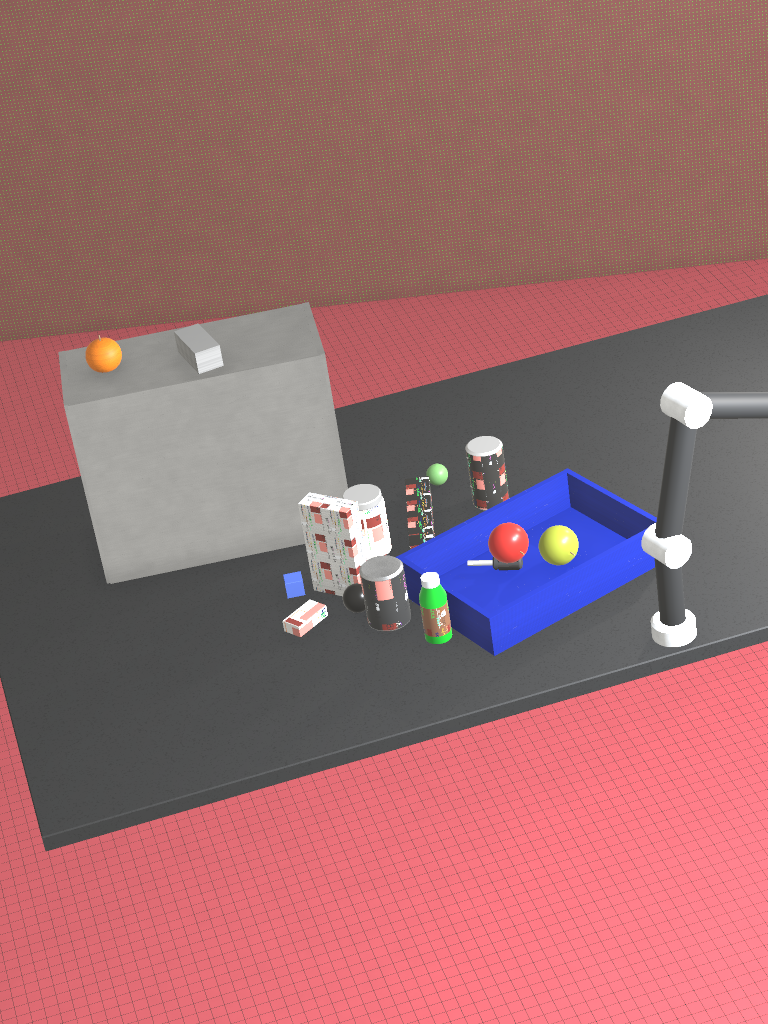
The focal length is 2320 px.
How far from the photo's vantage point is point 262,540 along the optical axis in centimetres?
414.1

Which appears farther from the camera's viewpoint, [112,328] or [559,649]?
[112,328]

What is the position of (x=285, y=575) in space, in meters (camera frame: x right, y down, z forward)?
(-0.170, 0.110, 4.024)

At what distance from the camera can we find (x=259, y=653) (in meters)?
3.892

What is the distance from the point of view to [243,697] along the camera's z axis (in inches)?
149.37

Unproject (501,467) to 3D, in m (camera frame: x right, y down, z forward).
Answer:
(0.209, -0.079, 4.130)

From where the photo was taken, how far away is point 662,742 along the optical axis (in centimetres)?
485.8

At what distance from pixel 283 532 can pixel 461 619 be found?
45.2 cm

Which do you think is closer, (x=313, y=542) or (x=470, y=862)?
(x=313, y=542)

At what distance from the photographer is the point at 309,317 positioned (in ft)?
13.428

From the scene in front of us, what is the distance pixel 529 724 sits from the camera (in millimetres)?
4970

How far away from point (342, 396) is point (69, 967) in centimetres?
218.9

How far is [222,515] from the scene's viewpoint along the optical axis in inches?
161.44

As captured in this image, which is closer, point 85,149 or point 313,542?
point 313,542

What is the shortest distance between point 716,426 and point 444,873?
3.443ft

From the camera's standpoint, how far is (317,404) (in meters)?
4.018

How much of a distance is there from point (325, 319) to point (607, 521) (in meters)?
2.745
